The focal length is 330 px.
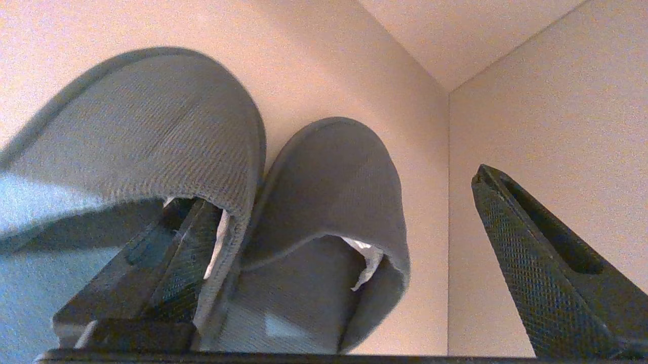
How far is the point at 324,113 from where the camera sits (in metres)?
0.341

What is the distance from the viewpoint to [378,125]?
1.289 feet

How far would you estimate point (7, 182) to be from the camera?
0.149m
